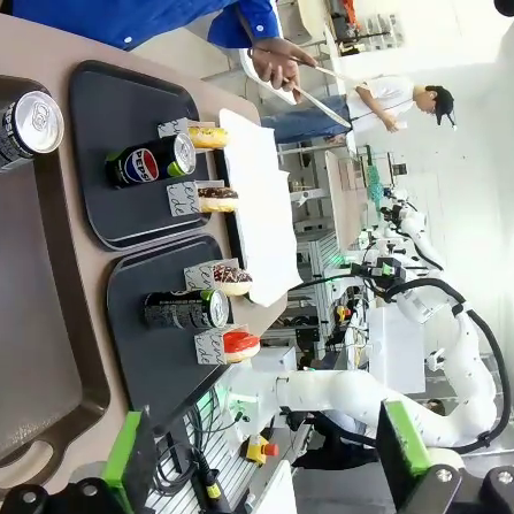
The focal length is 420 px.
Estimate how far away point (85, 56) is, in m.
0.481
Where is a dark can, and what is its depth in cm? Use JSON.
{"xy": [201, 309], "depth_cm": 52.7}
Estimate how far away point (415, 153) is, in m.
4.830
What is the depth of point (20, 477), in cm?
34.0
